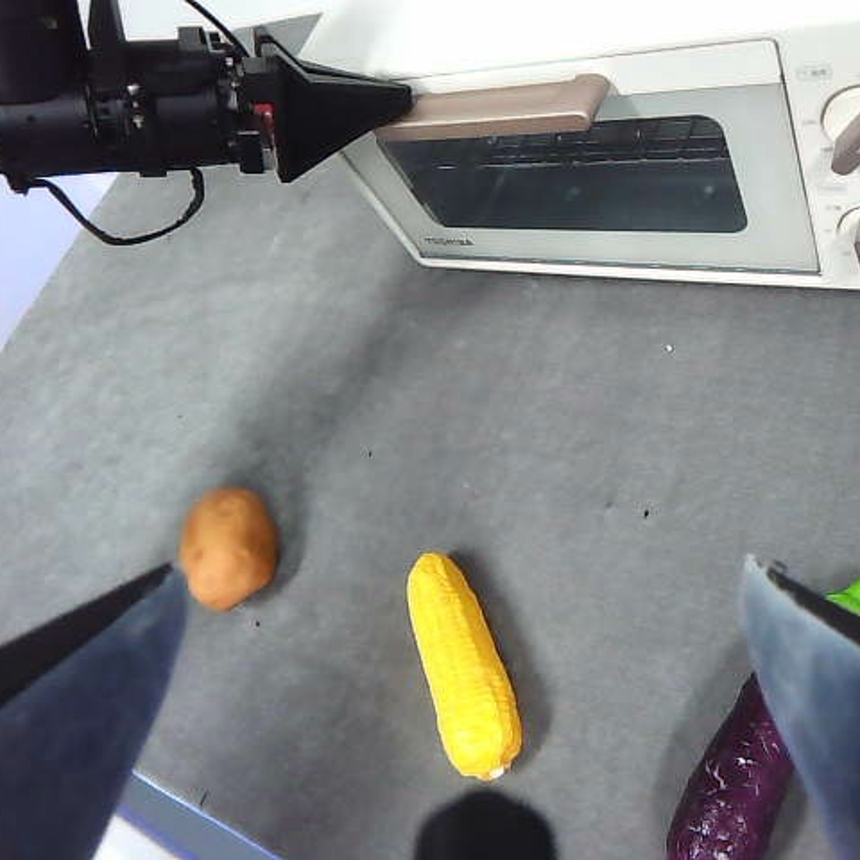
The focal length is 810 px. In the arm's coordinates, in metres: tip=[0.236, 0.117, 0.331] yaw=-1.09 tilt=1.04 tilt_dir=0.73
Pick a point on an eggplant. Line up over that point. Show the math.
Eggplant: at (746, 787)
Spot straight below the gripper: (726, 844)
Offset right in the image ≈ 0.012 m
Offset up in the image ≈ 0.021 m
Image right, in the arm's axes = (cos(yaw), sin(yaw)) = (cos(-1.09), sin(-1.09)) = (0.462, -0.887)
Image up, in the arm's axes = (-sin(yaw), cos(yaw)) = (0.887, 0.462)
Move = offset right * image right + offset up * image up = 0.012 * (0.462, -0.887) + 0.021 * (0.887, 0.462) = (0.024, -0.001) m
Target = tip + move = (0.236, 0.117) + (0.024, -0.001) = (0.260, 0.116) m
Distance to move = sqrt(0.024^2 + (-0.001)^2) = 0.024 m
Lined up before moving (within 0.02 m)? 0.024 >= 0.02, so no
